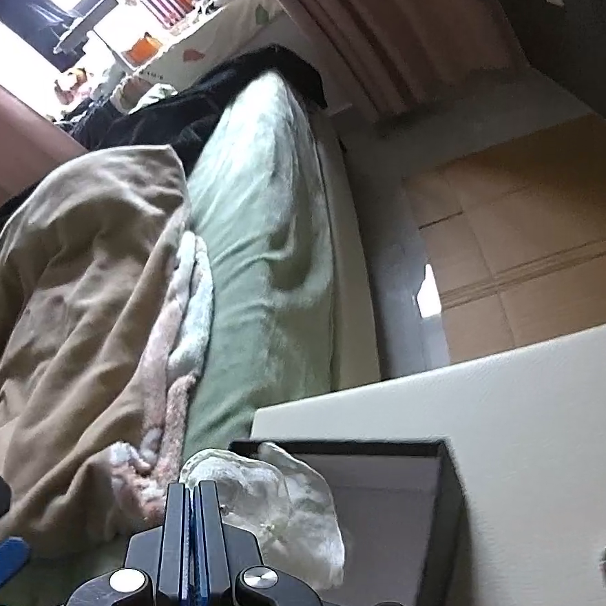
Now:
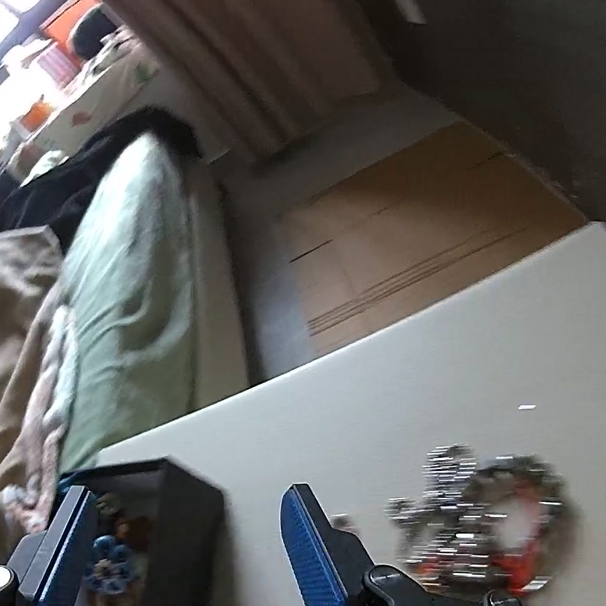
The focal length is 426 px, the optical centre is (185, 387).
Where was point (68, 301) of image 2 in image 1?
[194, 228]
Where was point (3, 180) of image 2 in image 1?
[104, 110]
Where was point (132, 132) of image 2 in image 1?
[256, 69]
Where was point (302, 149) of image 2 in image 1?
[427, 116]
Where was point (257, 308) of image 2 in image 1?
[380, 273]
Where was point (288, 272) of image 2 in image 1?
[415, 239]
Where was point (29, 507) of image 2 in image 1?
[144, 472]
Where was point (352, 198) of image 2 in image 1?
[484, 173]
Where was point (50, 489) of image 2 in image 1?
[174, 452]
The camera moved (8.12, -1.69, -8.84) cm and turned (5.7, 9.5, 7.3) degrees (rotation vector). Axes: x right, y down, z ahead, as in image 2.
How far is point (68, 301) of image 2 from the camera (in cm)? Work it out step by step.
Match in image 1: (194, 228)
Lens distortion: too large to triangulate
Estimated depth ≈ 63.8 cm
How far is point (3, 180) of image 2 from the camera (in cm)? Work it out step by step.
Match in image 1: (104, 110)
Lens distortion: too large to triangulate
Estimated depth ≈ 149.8 cm
